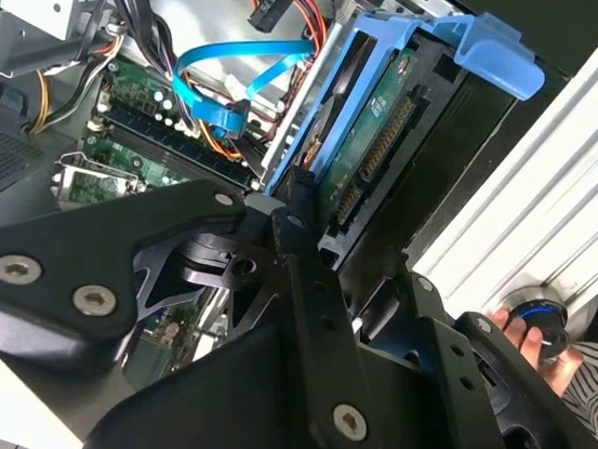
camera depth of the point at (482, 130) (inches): 4.4
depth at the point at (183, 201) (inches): 4.0
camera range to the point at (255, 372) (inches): 2.8
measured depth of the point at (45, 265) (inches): 2.7
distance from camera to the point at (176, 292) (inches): 4.0
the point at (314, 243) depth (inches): 4.5
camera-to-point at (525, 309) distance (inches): 17.6
